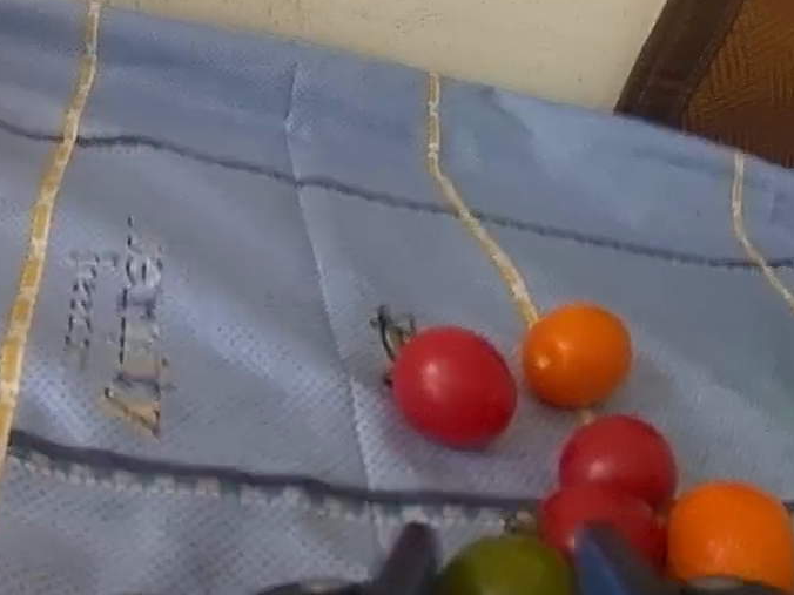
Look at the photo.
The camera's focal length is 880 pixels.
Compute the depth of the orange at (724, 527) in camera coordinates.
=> 17.9 cm.
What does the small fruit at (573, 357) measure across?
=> 3.2 cm.
